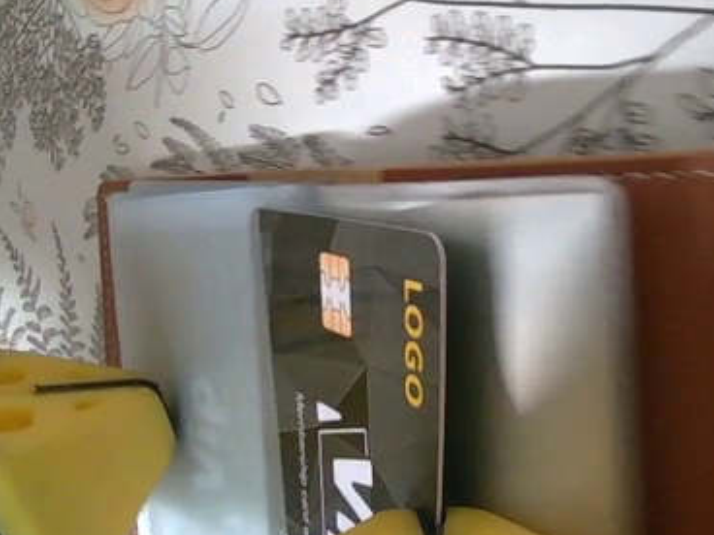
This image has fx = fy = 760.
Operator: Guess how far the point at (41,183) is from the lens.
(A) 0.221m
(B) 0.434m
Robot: (A) 0.221m
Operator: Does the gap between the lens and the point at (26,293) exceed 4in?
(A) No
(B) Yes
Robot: (B) Yes
